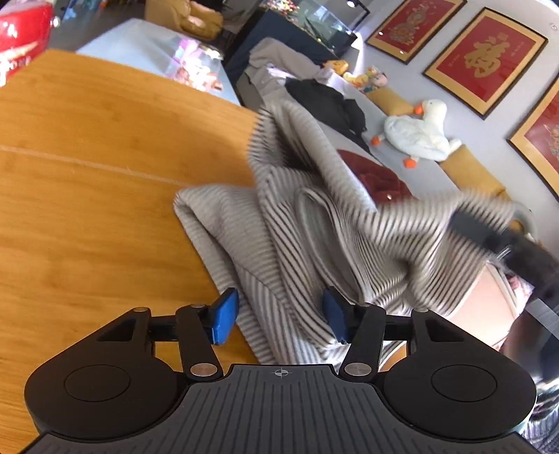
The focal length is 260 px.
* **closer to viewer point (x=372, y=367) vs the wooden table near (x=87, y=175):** point (x=372, y=367)
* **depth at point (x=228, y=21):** 140.9 in
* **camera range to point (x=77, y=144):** 6.5 in
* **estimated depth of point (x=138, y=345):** 2.6 in
